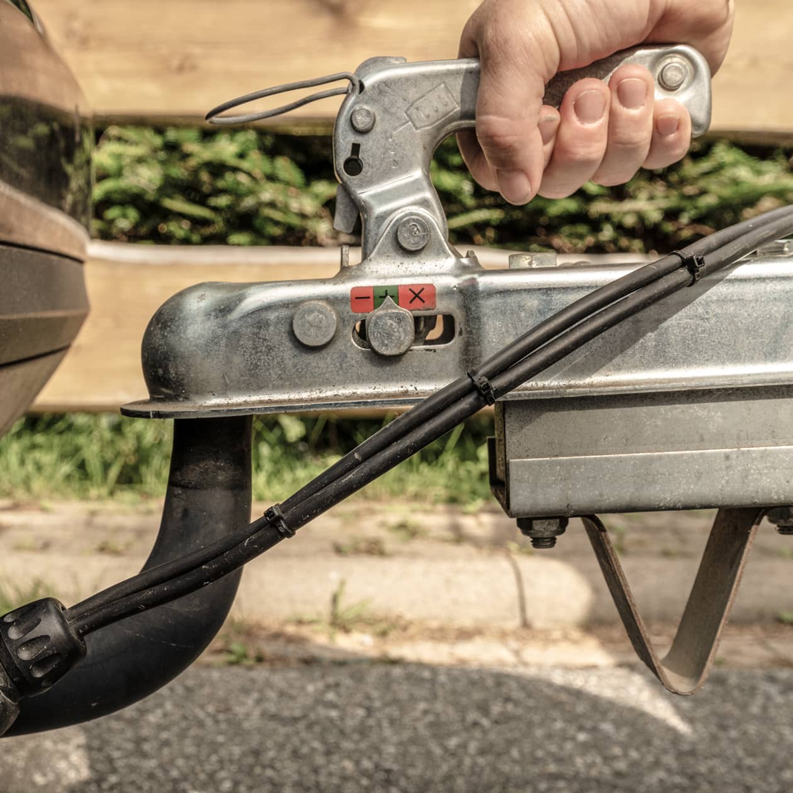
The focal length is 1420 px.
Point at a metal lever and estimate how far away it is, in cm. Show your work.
Pixel: (444, 109)
Edges: (336, 159), (701, 55)
Size in the image = √((701 − 336)² + (159 − 55)²) = 380 px
Physical size ≈ 15.3 cm
Distance from the camera = focal length × physical size / size in the image = 1420 × 15.3 / 380 = 57.2 cm
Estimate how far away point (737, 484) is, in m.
0.549
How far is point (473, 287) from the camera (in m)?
0.542
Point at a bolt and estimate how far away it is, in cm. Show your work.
Pixel: (390, 329)
Edges: (385, 298), (394, 355)
Size in the image = √((394 − 385)² + (355 − 298)²) = 58 px
Physical size ≈ 2.2 cm
Distance from the camera = focal length × physical size / size in the image = 1420 × 2.2 / 58 = 53.9 cm
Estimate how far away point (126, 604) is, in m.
0.528
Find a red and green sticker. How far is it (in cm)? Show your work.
Pixel: (396, 293)
Edges: (350, 299), (435, 296)
Size in the image = √((435 − 350)² + (299 − 296)²) = 85 px
Physical size ≈ 3.2 cm
Distance from the camera = focal length × physical size / size in the image = 1420 × 3.2 / 85 = 53.5 cm
